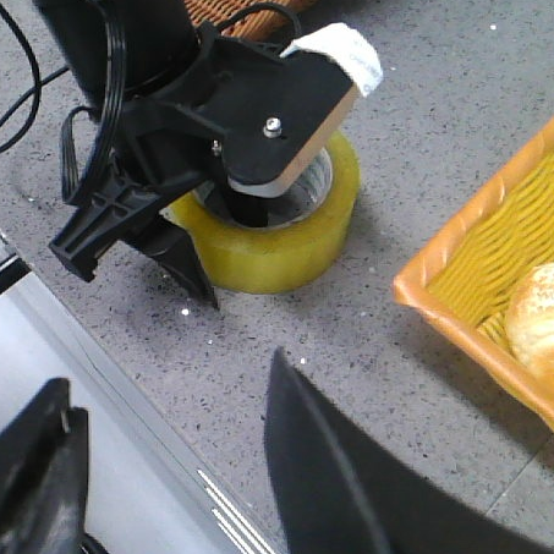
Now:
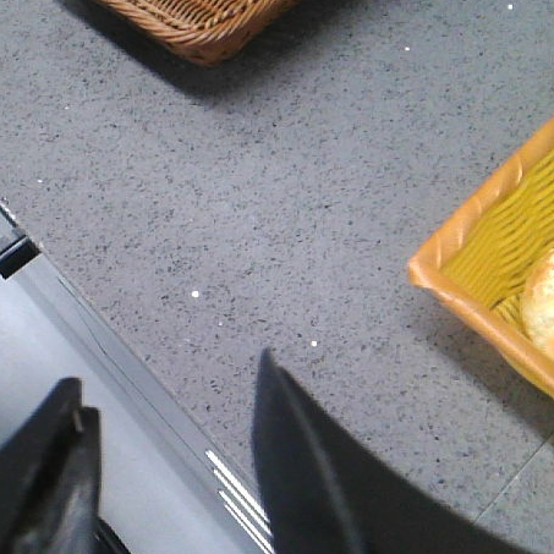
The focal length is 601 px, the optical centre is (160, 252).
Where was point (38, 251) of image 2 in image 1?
[29, 269]
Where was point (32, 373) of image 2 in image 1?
[24, 390]
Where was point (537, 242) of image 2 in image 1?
[521, 260]
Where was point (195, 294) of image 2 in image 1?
[184, 311]
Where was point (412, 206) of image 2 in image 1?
[399, 223]
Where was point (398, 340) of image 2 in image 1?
[385, 357]
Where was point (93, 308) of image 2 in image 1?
[84, 326]
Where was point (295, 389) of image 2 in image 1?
on the gripper
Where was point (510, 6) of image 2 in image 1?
[493, 27]
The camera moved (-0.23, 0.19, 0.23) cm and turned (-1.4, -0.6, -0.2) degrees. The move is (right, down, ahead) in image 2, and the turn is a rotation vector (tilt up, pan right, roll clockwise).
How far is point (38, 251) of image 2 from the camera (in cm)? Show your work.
In image 1: (29, 269)
Lens distortion: small
Without the rotation = (29, 269) rotated by (1.4, 0.6, 0.2) degrees = (36, 254)
Parallax in y = 254 - 251 = 3 px, too small to triangulate
Depth by eye ≈ 40.5 cm
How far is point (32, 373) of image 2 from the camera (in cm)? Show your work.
In image 1: (24, 390)
Lens distortion: small
Without the rotation = (24, 390) rotated by (1.4, 0.6, 0.2) degrees = (31, 374)
Parallax in x = 31 - 32 = -1 px, too small to triangulate
Depth by eye ≈ 125.1 cm
